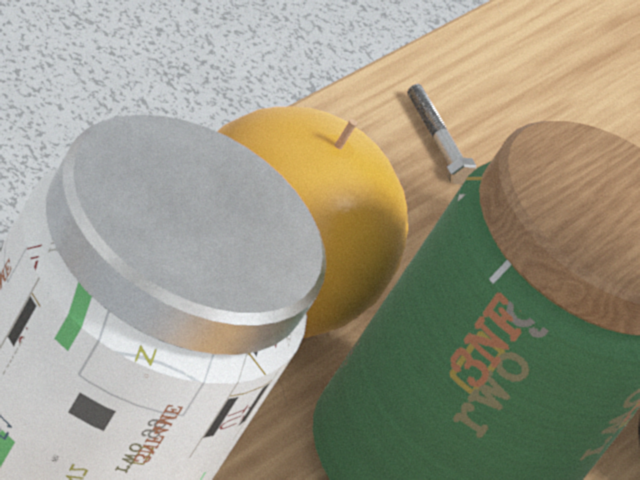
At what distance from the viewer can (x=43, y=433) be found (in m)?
0.686

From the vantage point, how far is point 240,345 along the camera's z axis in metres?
0.671

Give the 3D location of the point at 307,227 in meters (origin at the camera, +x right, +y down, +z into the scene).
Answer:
(-0.003, -0.003, 0.700)

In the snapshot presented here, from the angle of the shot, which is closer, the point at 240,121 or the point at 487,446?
the point at 487,446

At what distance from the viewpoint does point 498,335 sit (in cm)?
75.1

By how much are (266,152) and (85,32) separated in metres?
1.451

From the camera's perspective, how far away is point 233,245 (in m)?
0.681

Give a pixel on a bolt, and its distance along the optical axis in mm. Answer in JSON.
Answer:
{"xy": [441, 136], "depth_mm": 954}

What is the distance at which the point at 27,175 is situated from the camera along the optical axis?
2.084m

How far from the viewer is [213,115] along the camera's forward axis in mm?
2243

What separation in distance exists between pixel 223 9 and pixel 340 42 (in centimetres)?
11.2

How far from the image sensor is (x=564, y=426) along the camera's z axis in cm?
76.5

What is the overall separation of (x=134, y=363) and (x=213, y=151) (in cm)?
6.7

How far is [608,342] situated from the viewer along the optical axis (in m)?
0.747

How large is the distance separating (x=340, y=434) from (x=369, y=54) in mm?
1622

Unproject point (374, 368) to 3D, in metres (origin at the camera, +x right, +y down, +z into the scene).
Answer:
(0.016, 0.037, 0.788)

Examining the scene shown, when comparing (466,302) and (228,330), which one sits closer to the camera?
(228,330)

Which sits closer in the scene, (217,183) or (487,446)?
(217,183)
